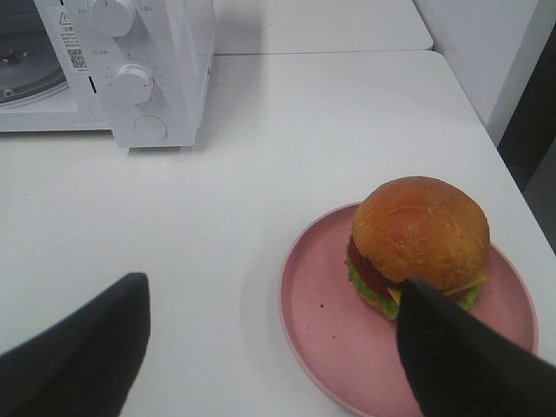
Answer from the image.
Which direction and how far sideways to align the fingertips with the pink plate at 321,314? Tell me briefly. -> Roughly 4.2 cm right for the pink plate at 321,314.
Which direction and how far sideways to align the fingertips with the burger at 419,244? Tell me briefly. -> Roughly 10.8 cm right for the burger at 419,244.
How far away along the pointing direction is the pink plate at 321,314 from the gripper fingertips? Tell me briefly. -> The pink plate at 321,314: 21.1 cm.
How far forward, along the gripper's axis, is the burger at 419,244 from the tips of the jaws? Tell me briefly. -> About 18.6 cm.
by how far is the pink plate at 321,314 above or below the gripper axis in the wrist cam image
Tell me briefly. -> Looks like 15.9 cm down.
